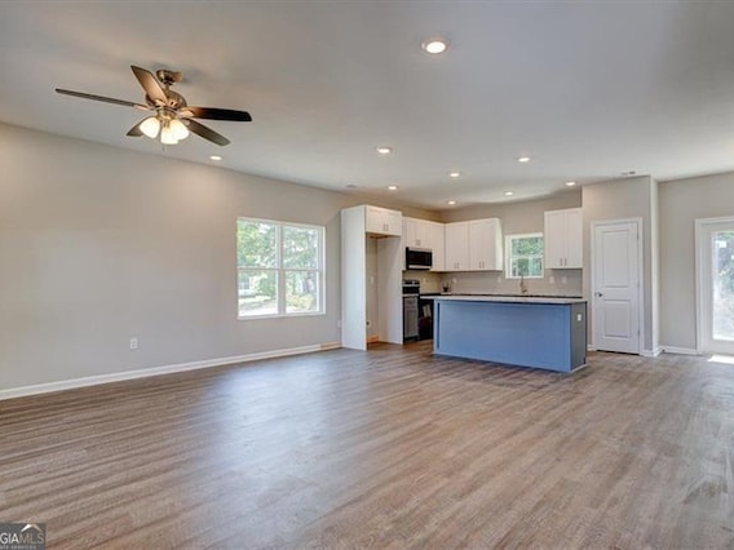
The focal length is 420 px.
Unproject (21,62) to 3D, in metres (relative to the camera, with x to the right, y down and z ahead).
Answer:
(-2.50, -1.54, 3.14)

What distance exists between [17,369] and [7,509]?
111 inches

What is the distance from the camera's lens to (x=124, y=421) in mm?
3632

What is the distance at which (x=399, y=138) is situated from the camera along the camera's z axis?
4737mm

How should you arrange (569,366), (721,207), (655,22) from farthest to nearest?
1. (721,207)
2. (569,366)
3. (655,22)

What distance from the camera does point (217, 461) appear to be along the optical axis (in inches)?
111

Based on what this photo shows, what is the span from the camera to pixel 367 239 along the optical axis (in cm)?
807

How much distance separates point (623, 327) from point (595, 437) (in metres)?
4.23

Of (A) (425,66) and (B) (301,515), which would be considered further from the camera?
(A) (425,66)

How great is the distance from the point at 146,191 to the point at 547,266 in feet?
21.6

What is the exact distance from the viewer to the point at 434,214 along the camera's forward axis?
9694mm

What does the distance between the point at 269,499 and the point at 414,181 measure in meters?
5.41

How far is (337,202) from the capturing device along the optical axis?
25.0ft

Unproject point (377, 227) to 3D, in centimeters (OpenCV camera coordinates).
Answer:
(20, -84, 751)

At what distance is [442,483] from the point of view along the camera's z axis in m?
2.45

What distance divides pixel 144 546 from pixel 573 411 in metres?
3.37

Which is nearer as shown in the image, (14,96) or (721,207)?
(14,96)

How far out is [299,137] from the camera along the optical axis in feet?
15.4

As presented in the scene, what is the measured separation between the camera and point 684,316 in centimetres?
652

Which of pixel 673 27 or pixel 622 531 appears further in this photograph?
pixel 673 27

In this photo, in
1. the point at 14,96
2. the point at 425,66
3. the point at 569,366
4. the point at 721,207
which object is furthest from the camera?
the point at 721,207

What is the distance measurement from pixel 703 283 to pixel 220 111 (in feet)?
23.3

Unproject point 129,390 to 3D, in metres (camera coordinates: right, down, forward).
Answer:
(-2.55, 1.25, 4.65)
